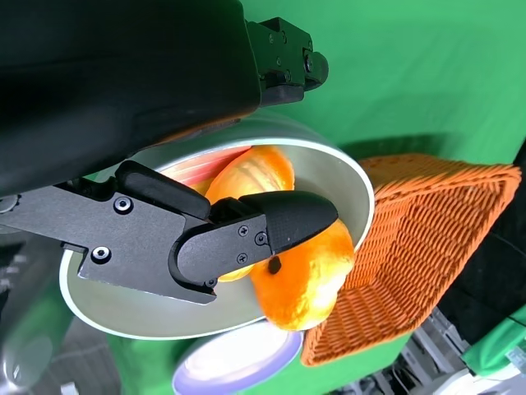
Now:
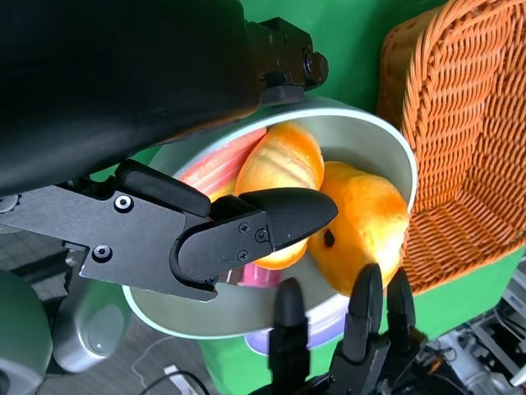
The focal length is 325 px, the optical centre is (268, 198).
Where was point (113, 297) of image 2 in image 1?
[47, 326]
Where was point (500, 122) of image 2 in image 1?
[409, 237]
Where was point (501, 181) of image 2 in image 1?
[403, 279]
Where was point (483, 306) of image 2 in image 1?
[381, 364]
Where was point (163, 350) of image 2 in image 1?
[65, 365]
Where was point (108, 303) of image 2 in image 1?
[41, 332]
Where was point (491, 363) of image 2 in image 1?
out of view
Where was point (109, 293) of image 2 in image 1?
[44, 321]
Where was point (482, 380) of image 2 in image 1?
out of view
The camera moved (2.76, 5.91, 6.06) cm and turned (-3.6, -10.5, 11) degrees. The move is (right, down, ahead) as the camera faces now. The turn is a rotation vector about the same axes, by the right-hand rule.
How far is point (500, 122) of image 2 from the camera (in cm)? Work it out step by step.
In image 1: (409, 237)
Lens distortion: small
Without the rotation = (409, 237) rotated by (3.6, 10.5, -11) degrees = (489, 183)
Disparity in y = 183 - 122 = 61 px
Pixels from centre = 183 - 198 = -15 px
Depth = (focal length · move down - pixels from centre · move ahead) / disparity = (325 · 5.91 - (-15) · 6.06) / 61 = (1920.75 - (-90.9)) / 61 = 2011.65 / 61 = 33.0 cm
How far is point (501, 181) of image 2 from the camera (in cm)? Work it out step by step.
In image 1: (403, 279)
Lens distortion: small
Without the rotation = (403, 279) rotated by (3.6, 10.5, -11) degrees = (490, 229)
Disparity in y = 229 - 181 = 48 px
Pixels from centre = 229 - 198 = 31 px
Depth = (focal length · move down - pixels from centre · move ahead) / disparity = (325 · 5.91 - 31 · 6.06) / 48 = (1920.75 - 187.86) / 48 = 1732.89 / 48 = 36.1 cm
